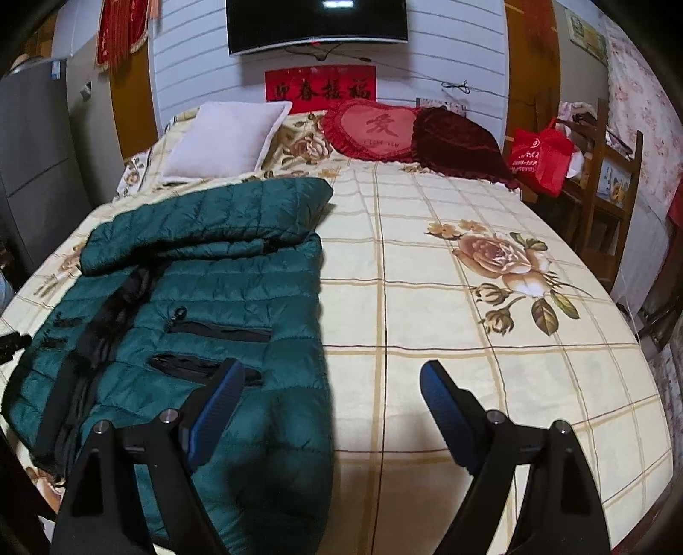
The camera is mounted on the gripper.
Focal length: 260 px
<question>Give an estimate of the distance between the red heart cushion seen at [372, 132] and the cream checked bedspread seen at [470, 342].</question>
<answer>92.4 cm.</answer>
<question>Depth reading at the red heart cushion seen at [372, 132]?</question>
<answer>86.8 cm.</answer>
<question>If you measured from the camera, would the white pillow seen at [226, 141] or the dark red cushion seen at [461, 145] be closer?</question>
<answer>The white pillow.</answer>
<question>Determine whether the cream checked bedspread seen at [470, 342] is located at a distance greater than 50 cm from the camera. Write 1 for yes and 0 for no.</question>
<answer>0</answer>
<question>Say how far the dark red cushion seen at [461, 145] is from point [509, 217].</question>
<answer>59.4 cm.</answer>
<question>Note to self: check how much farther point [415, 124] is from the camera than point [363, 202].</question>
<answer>37.0 cm.</answer>
